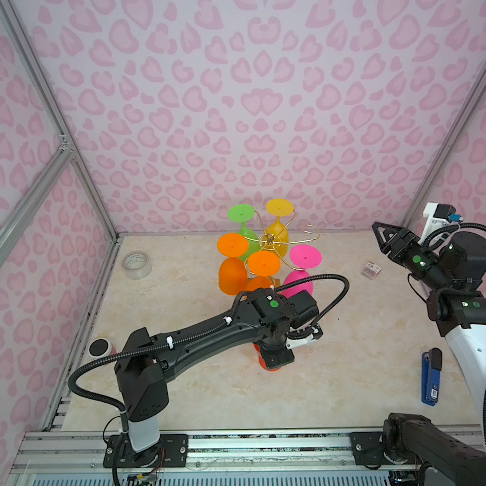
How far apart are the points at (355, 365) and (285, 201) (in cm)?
61.7
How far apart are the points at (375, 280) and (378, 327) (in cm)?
18.4
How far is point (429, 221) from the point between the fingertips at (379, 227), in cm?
10.9
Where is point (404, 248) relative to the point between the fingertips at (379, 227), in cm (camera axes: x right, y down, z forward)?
0.5, 5.2, -9.7
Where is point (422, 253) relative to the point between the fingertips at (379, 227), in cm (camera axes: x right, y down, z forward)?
4.0, 6.2, -10.0
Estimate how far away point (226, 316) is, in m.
0.507
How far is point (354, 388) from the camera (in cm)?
85.0
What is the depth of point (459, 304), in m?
0.504
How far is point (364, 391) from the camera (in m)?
0.844
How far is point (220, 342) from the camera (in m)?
0.487
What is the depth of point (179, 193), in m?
1.117
